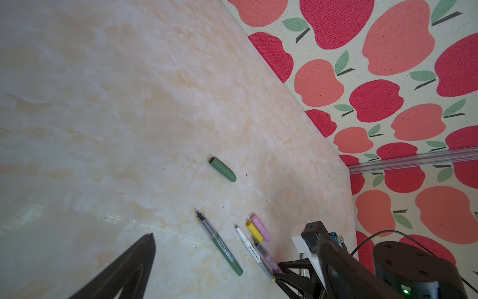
Question: Give the lateral move that would center the gripper on the lilac-pink cap. No need to be exact.
Answer: right by 0.04m

Question: Where does the white pen sit, left or right, with respect to the gripper?
Answer: right

